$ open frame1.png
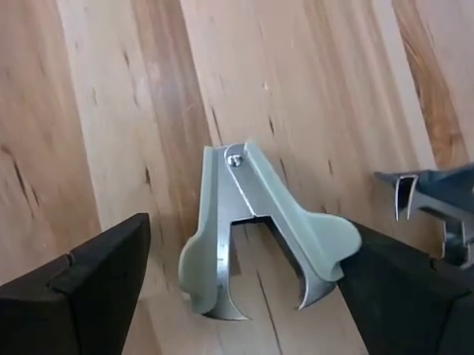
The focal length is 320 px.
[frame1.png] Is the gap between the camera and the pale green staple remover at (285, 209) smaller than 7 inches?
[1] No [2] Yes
2
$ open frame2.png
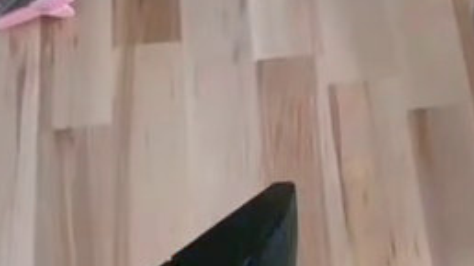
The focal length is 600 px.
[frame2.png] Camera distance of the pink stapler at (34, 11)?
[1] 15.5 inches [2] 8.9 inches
1
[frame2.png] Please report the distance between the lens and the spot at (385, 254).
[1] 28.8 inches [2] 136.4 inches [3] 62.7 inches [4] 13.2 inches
4
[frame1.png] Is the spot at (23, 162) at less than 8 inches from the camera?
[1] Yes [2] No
1
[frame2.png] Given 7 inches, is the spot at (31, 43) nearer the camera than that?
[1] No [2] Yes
1
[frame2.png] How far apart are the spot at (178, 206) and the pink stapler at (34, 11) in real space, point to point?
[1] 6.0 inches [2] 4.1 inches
1
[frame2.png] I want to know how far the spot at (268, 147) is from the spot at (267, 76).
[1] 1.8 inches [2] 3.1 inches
1
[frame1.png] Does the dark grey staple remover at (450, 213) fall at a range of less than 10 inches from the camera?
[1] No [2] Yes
2
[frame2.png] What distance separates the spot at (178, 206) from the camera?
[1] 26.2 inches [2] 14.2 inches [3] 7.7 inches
2
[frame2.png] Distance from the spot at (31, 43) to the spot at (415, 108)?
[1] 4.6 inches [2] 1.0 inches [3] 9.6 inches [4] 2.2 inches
3
